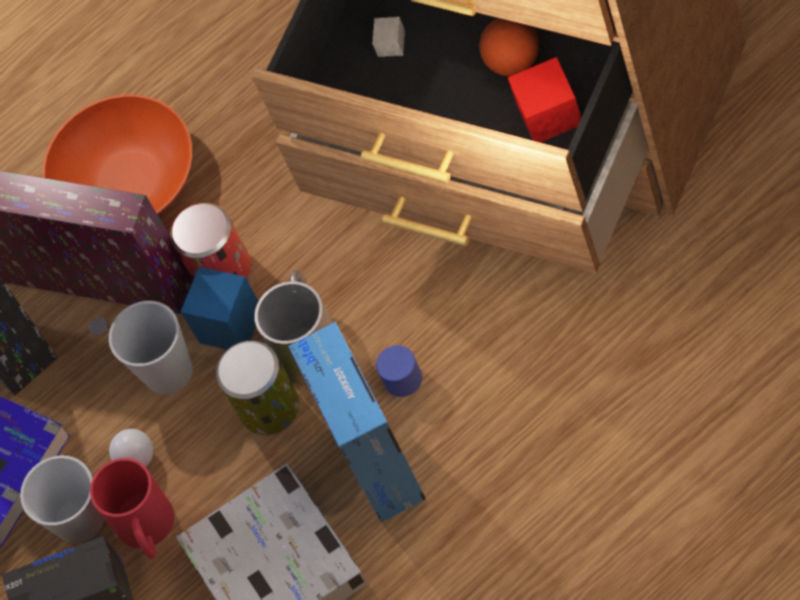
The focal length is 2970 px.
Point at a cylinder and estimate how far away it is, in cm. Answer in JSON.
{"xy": [399, 371], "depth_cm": 345.3}
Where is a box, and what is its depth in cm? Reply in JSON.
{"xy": [357, 422], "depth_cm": 324.3}
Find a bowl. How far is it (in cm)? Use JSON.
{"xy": [123, 148], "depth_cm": 372.6}
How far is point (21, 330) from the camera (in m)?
3.52
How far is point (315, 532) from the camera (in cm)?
339.0
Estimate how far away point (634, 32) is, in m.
3.20
